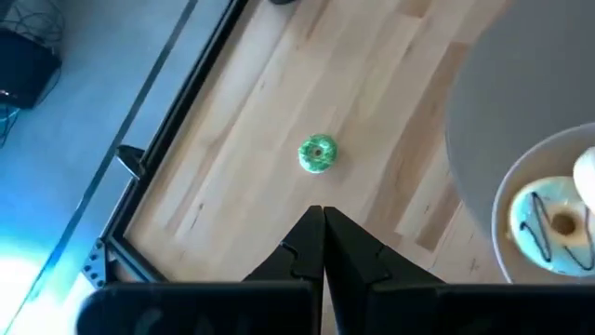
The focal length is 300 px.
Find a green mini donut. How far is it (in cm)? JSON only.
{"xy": [317, 153], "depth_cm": 37.2}
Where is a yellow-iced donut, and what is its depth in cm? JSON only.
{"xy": [550, 218], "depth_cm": 25.9}
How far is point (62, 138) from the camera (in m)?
2.25
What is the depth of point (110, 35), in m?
2.30
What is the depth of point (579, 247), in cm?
24.8
